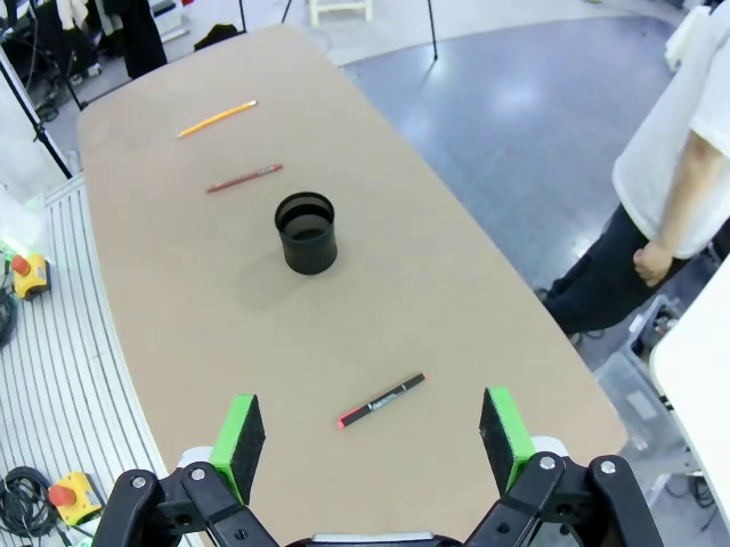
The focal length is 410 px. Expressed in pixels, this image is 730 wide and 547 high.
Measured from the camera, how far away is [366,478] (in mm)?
499

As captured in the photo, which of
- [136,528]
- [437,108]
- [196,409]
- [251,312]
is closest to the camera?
[136,528]

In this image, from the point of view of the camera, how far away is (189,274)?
61.9cm

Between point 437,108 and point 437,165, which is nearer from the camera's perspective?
point 437,165

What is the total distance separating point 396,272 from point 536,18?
3.42 m

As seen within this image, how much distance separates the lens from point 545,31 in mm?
2693

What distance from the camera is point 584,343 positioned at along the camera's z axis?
154.3 centimetres

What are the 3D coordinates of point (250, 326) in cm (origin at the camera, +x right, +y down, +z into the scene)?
(-16.8, 6.0, 58.6)

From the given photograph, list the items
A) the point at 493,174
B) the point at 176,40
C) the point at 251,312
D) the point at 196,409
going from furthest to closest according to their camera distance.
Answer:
1. the point at 176,40
2. the point at 493,174
3. the point at 251,312
4. the point at 196,409

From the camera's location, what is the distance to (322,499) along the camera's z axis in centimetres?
48.4

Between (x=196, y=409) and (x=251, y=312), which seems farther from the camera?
(x=251, y=312)

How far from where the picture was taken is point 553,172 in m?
1.99

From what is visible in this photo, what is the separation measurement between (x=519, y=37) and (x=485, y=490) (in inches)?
125.47

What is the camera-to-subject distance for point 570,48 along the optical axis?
2.61 m

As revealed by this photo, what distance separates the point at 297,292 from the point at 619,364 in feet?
4.44

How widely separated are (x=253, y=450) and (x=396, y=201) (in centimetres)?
60.2

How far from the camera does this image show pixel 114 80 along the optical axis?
2217mm

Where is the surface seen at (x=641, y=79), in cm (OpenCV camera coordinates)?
(223.3, -167.1, 252.7)

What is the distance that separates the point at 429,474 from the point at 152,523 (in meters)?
0.48

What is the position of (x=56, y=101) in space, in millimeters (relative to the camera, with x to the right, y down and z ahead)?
(-2227, -1322, 2174)

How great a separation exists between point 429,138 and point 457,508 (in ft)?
6.24

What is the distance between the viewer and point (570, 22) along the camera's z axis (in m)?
2.85

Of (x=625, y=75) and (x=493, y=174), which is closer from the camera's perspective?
(x=493, y=174)
